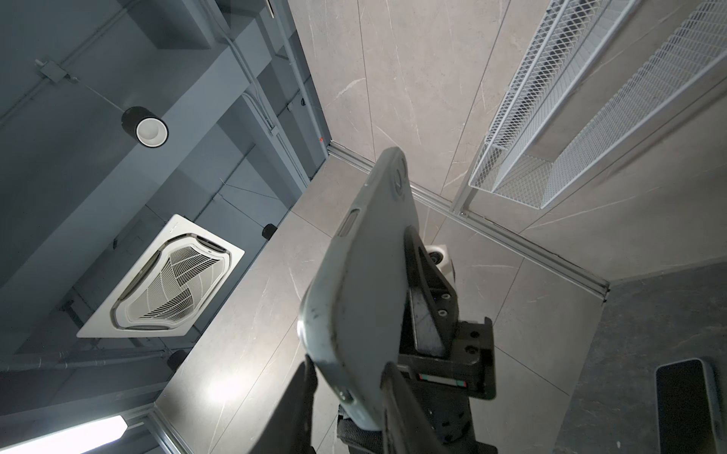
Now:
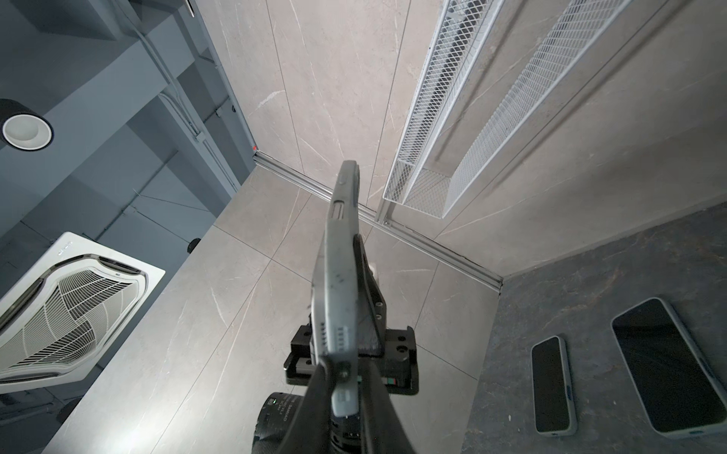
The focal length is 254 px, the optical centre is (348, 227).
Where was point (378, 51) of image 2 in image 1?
[476, 24]
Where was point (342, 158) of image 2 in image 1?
[419, 145]
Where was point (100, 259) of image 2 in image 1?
[197, 238]
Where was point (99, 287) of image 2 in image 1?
[196, 261]
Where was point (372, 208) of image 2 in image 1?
[448, 198]
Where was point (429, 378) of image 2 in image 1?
[508, 384]
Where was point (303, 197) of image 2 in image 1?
hidden
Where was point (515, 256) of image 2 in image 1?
[632, 257]
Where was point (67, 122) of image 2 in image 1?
[177, 122]
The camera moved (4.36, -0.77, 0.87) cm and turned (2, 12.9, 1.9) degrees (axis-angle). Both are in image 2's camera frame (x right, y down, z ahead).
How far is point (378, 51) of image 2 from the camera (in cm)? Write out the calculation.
In image 1: (476, 24)
Lens distortion: small, but non-square pixels can throw off triangulation
Estimated depth ≈ 42.6 cm
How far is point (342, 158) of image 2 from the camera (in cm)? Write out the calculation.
In image 1: (419, 145)
Lens distortion: small
Without the rotation = (419, 145) rotated by (-2, -12.9, -1.9) degrees = (357, 156)
Shift in x = 357 - 342 = 15 px
Pixels from centre = 357 - 348 = 9 px
Depth = (focal length × move right - pixels from centre × move ahead) / shift = (254 × 4.36 - 9 × 0.87) / 15 = (1107.44 - 7.83) / 15 = 1099.61 / 15 = 73.3 cm
